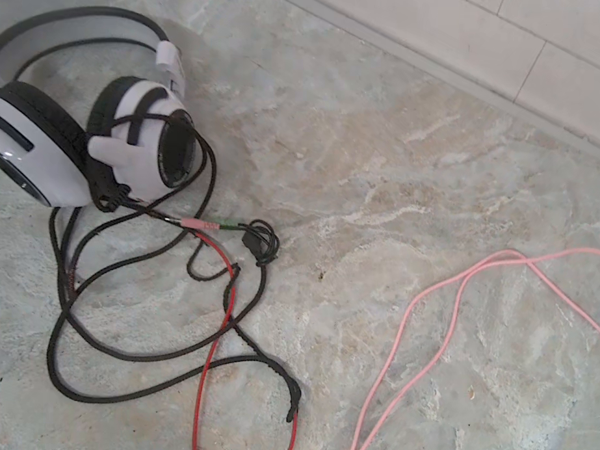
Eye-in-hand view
(1) ok so the point at 584,108 and the point at 38,101, which one is further away from the camera in this shot
Answer in a sentence.
Solution: Out of the point at 584,108 and the point at 38,101, the one further from the camera is the point at 584,108.
(2) how far the point at 38,101 from the point at 559,110
Reply in plain English.
Solution: Straight-line distance, the point at 38,101 to the point at 559,110: 521 mm.
(3) Distance of the point at 145,142 from camera < 300 mm? (yes/no)
Solution: No.
(4) Estimate depth: the point at 559,110. Answer in a sentence.
Solution: The point at 559,110 lies at roughly 492 mm from the camera.
(5) Depth to the point at 415,445, please. Answer in a sentence.
Solution: Judging by eye, the point at 415,445 is 365 mm from the camera.
